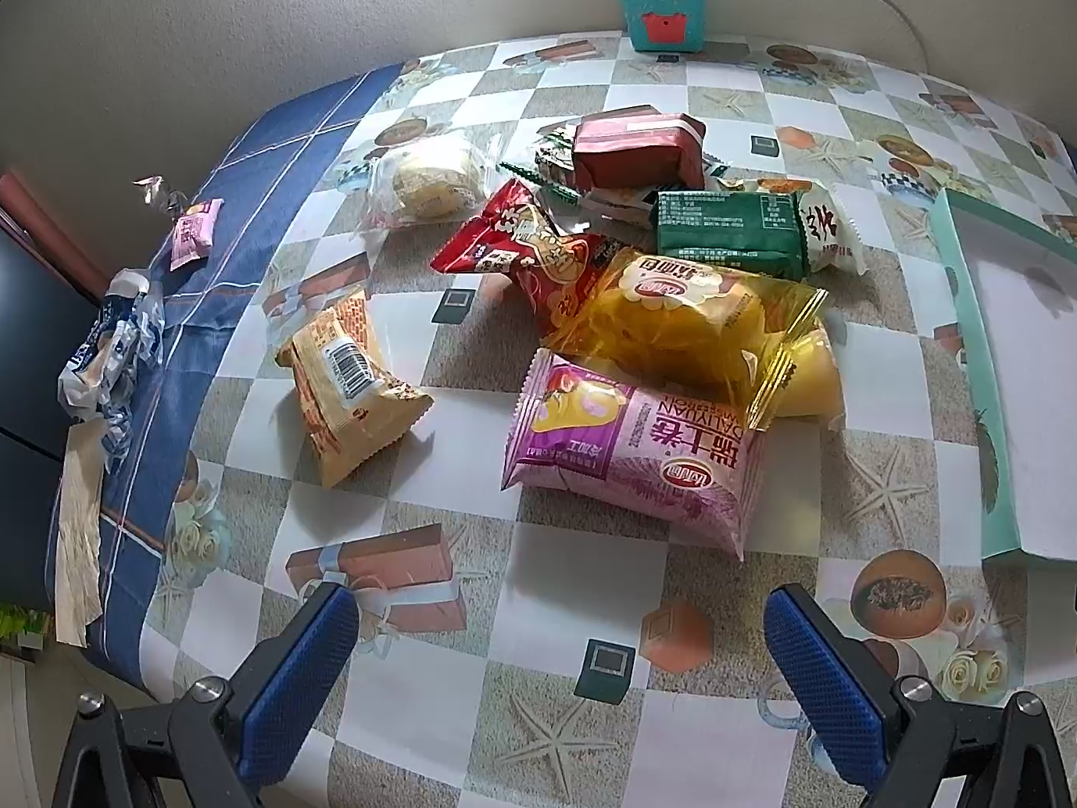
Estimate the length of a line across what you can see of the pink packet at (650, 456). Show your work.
Physical span ≈ 10.2 cm
Opposite edges: (514, 415), (759, 489)
Apparent span = √((759 − 514)² + (489 − 415)²) = 256 px
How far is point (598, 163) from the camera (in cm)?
21.7
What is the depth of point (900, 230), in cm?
22.4
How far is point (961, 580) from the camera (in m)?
0.157
